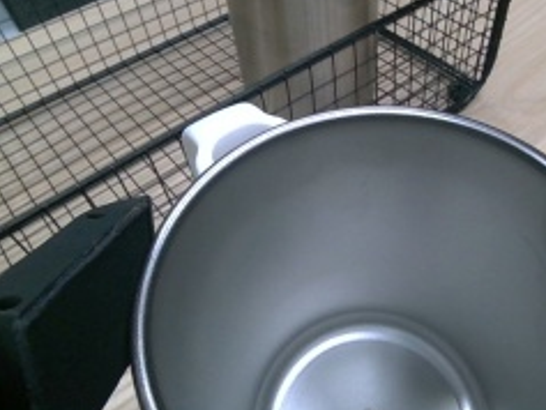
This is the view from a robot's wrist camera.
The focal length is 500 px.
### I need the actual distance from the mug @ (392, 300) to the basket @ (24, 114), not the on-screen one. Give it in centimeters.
roughly 34 cm

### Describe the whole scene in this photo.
A round, empty metal cup with a shiny rim and a white handle fills much of the view, with a black gripper part at the left. Behind it is a black wire mesh basket with a tan, wood-like object beside or inside it. The surface underneath looks like light wood.

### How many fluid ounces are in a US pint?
There are 16 US fluid ounces in a US pint.

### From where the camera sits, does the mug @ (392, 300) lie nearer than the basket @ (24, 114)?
yes

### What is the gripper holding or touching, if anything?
Possibly the rim of a metal cup.

